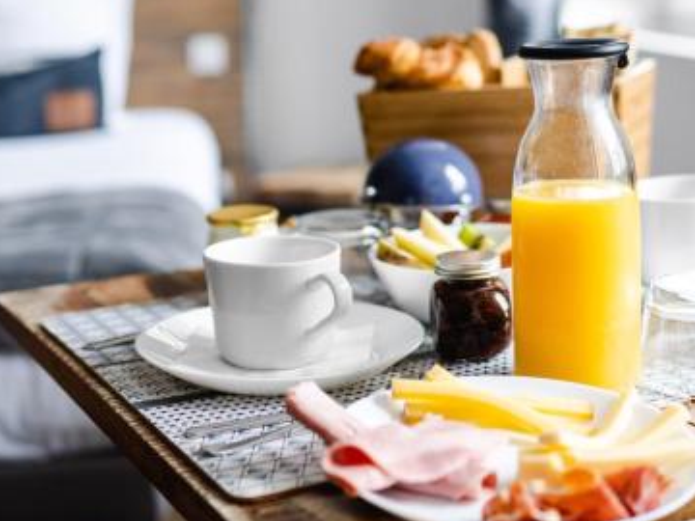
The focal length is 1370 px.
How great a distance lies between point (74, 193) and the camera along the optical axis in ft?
8.93

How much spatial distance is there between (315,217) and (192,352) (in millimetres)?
354

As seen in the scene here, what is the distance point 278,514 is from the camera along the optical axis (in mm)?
783

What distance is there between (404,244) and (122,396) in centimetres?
30

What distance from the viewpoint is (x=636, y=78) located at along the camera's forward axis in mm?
1511

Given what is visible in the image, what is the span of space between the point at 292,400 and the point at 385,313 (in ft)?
0.87

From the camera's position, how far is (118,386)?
1.02 metres

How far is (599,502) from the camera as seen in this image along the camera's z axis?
74cm

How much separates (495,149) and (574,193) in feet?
1.74

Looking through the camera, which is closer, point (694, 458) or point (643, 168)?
point (694, 458)

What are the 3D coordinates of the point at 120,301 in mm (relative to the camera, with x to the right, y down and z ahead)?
(-216, 40, 1298)

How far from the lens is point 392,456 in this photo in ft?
2.61

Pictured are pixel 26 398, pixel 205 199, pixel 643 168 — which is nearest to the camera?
pixel 643 168

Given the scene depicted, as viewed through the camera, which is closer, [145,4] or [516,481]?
[516,481]

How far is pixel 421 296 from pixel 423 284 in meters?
0.01

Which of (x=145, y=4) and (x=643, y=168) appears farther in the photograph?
(x=145, y=4)

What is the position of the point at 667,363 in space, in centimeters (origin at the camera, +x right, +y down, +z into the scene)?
(23, 8, 102)

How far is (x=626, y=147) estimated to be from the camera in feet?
3.27

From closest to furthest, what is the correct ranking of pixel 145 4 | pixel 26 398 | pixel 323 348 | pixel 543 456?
pixel 543 456, pixel 323 348, pixel 26 398, pixel 145 4

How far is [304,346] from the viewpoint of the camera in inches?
39.6

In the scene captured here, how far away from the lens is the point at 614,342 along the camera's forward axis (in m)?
0.96

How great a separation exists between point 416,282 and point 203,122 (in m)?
2.85

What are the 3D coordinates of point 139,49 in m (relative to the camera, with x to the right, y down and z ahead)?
(-0.60, -0.61, 3.93)
